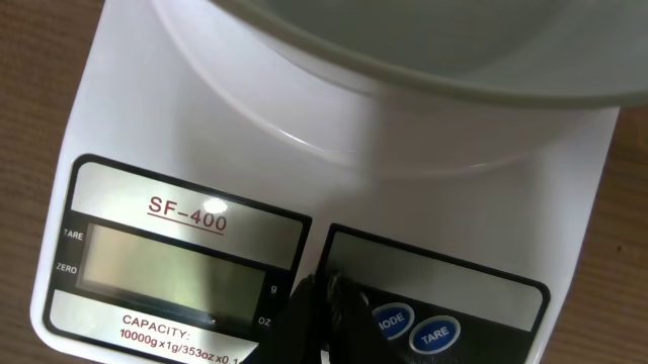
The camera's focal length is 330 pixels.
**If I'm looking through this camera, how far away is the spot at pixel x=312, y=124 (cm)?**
9.0 cm

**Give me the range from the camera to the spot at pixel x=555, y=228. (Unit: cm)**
9.5 cm

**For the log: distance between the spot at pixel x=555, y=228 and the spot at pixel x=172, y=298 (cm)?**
11.4 cm

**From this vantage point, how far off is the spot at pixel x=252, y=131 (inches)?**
3.6 in

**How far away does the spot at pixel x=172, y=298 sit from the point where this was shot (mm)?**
96 mm

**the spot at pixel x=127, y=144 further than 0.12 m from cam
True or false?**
false

